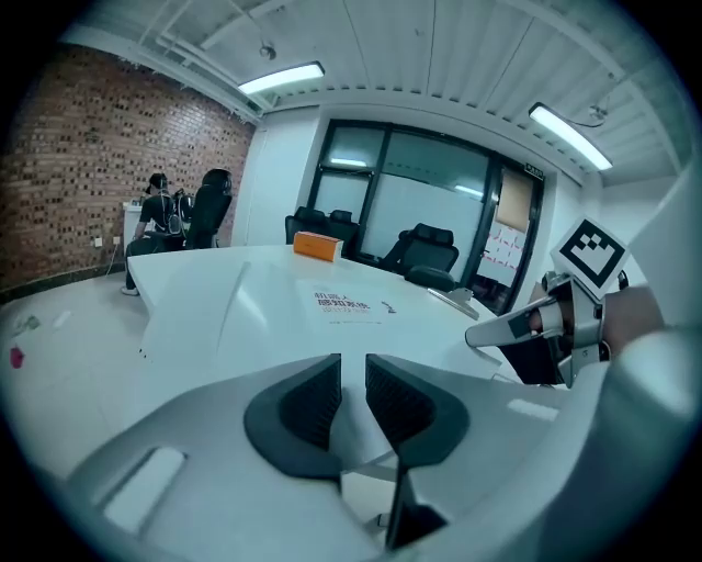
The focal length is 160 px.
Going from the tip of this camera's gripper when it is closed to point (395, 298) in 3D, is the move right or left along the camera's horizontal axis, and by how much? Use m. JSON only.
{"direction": "right", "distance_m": 0.081}

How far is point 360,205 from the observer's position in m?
2.232

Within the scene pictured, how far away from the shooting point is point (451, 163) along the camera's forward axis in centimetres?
181.8

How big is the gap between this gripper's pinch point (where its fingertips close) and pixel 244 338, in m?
0.110

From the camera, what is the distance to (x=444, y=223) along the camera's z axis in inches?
79.30

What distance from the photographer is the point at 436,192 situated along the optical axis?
1.961 m

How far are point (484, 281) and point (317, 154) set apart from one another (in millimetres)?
3050

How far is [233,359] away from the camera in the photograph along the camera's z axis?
0.104m

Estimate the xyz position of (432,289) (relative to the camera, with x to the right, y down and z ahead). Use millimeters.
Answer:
(247, 44, 480)

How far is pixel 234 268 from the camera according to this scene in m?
0.269

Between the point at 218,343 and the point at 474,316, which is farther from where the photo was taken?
the point at 474,316

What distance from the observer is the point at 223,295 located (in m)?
0.179

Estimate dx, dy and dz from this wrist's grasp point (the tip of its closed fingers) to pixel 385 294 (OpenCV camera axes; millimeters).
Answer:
(61, -12, 232)

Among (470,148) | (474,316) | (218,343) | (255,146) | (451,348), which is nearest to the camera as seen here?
(218,343)

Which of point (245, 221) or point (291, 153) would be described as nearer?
point (291, 153)

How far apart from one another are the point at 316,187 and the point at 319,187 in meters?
0.050

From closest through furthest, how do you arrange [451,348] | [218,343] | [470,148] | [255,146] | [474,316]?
[218,343] → [451,348] → [474,316] → [470,148] → [255,146]

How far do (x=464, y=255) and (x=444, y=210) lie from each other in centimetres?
67.5

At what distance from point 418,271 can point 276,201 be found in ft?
7.817

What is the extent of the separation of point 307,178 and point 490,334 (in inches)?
101.64

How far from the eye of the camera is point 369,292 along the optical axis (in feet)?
1.080

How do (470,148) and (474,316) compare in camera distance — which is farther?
(470,148)

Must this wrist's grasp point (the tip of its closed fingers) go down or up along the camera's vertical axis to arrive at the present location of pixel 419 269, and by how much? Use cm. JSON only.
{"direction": "up", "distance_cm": 7.2}

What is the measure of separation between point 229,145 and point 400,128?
2604mm

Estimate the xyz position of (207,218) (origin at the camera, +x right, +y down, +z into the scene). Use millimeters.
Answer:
(-1051, -407, 931)

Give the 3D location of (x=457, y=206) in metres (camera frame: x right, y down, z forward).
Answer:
(1.422, -0.926, 1.923)

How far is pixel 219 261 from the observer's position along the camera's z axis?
0.281 m
